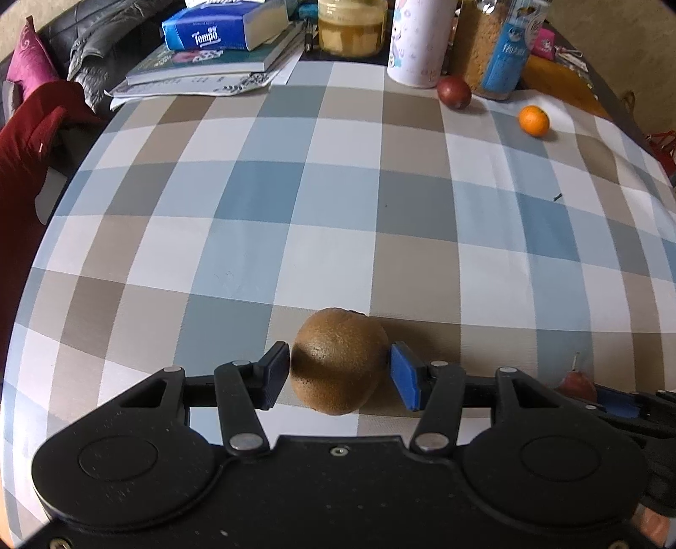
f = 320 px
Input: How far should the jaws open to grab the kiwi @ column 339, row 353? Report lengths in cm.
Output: Around 4.7 centimeters across.
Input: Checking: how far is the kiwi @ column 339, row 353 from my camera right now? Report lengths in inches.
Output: About 5.7 inches from the camera.
